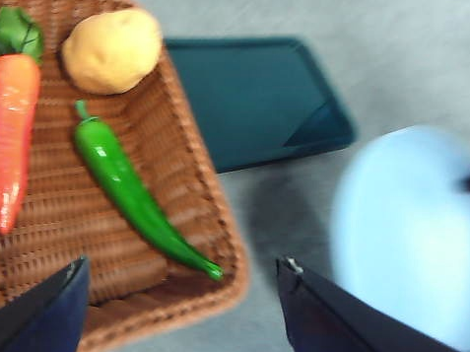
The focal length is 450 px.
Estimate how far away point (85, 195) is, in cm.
36.1
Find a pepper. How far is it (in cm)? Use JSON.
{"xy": [97, 143], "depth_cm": 34.8}
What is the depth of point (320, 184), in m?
0.48
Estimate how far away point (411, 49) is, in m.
0.68
